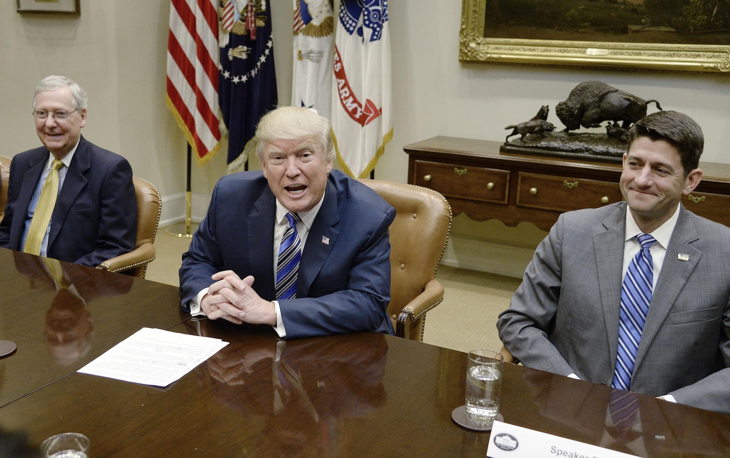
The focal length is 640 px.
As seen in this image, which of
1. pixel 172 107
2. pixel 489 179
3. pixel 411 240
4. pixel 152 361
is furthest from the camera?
pixel 172 107

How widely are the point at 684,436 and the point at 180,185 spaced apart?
5.20 metres

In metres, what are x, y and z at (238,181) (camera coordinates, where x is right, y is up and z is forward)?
(-0.41, 0.15, 2.10)

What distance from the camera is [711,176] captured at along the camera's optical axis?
3.52 m

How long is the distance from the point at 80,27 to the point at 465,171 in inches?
123

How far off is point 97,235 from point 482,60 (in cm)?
283

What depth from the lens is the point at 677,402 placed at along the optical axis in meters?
1.49

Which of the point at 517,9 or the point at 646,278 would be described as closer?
the point at 646,278

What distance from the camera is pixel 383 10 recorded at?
14.5 ft

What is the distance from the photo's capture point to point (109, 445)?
121 centimetres

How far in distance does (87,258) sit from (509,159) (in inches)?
95.5

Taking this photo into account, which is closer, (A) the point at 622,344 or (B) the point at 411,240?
(A) the point at 622,344

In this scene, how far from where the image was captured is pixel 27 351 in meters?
1.60

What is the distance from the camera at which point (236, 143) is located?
16.9 feet

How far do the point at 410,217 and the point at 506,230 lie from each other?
2.40 meters

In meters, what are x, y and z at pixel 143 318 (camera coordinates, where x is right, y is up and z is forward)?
(-0.62, -0.25, 1.81)

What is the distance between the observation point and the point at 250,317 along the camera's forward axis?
1.73m

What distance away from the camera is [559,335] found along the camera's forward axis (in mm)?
1943

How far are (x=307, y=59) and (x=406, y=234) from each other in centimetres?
264

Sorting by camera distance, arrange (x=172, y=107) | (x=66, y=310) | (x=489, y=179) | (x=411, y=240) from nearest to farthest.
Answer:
1. (x=66, y=310)
2. (x=411, y=240)
3. (x=489, y=179)
4. (x=172, y=107)

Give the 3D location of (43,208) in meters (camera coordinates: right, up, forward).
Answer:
(-1.38, 0.09, 2.78)

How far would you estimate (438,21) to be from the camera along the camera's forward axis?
4.56 meters
